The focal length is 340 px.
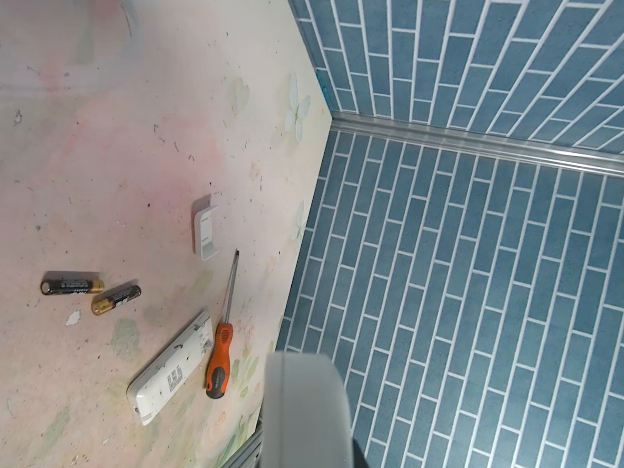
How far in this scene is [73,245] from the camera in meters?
0.245

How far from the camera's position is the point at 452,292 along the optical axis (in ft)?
2.431

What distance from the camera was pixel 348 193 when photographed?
2.748 ft

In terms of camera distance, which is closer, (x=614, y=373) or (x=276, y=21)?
(x=276, y=21)

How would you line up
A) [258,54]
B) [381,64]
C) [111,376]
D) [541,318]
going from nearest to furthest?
[111,376] → [258,54] → [381,64] → [541,318]

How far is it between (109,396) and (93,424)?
0.024m

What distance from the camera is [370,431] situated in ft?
2.435

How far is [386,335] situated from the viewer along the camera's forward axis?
2.506 ft

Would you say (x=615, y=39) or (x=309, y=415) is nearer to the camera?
(x=309, y=415)

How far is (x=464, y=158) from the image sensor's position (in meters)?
0.777

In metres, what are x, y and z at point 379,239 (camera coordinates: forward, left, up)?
(0.799, -0.160, -0.018)

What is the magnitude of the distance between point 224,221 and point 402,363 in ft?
1.738

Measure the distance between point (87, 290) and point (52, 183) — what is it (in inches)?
3.02

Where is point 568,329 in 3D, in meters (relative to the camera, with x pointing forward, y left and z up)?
(0.677, -0.522, -0.184)

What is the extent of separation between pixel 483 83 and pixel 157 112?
531 millimetres

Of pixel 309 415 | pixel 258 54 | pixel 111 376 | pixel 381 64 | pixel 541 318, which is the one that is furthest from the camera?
pixel 541 318

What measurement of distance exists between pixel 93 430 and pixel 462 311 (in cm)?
68.7

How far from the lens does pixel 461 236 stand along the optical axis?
753mm

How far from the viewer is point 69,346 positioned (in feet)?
0.839

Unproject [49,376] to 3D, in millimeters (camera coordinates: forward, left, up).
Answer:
(244, 198, -101)

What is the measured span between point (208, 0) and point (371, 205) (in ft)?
1.833

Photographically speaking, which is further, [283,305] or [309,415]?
[283,305]

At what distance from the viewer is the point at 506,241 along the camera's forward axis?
28.72 inches
